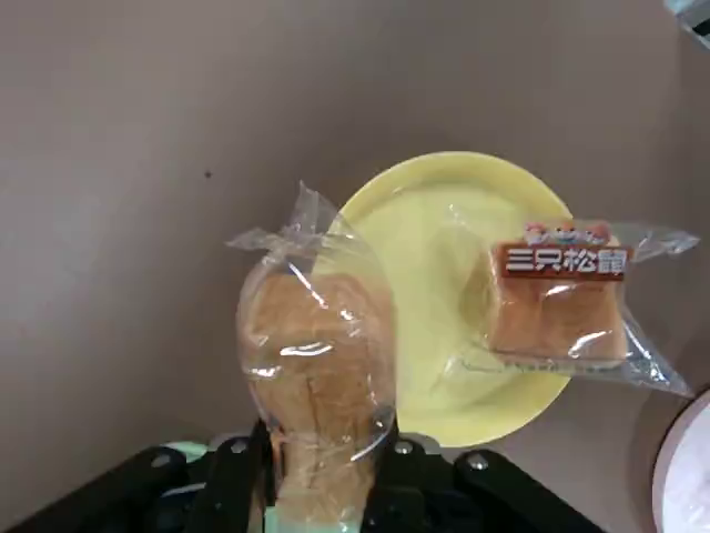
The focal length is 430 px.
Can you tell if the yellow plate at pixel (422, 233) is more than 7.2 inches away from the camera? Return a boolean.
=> True
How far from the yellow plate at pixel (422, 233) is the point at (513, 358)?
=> About 3.7 inches
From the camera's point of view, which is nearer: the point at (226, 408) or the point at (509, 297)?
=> The point at (509, 297)
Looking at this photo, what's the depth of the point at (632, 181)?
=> About 11.9 inches
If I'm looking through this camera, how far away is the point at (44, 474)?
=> About 10.1 inches
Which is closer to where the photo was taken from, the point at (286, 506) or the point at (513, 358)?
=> The point at (286, 506)
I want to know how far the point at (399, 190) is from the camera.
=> About 10.7 inches
